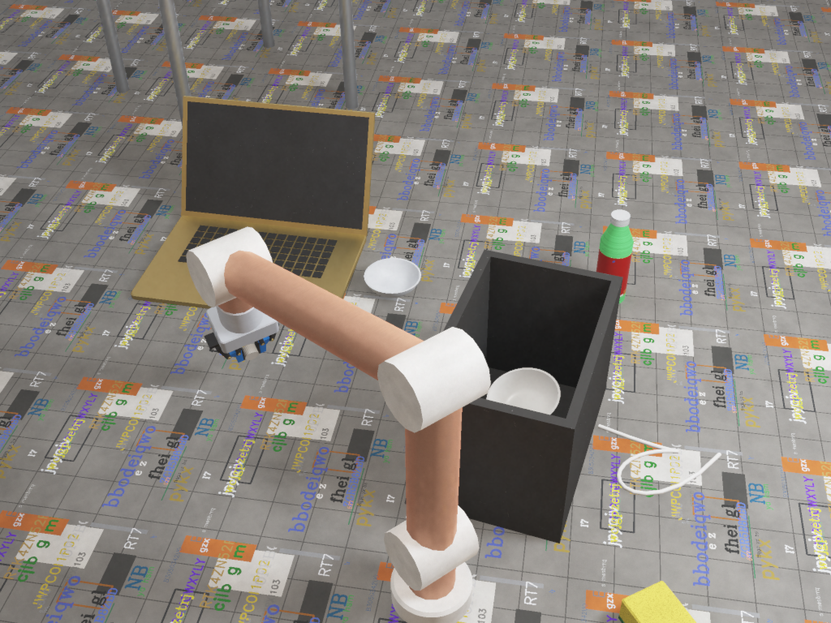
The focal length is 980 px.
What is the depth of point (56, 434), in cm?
145.2
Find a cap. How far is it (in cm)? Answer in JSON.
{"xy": [250, 352], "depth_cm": 144.6}
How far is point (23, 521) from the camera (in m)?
1.33
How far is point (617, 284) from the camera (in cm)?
135.0
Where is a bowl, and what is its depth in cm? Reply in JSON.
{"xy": [527, 390], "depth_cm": 140.5}
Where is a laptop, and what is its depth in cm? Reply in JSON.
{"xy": [269, 191], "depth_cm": 181.2}
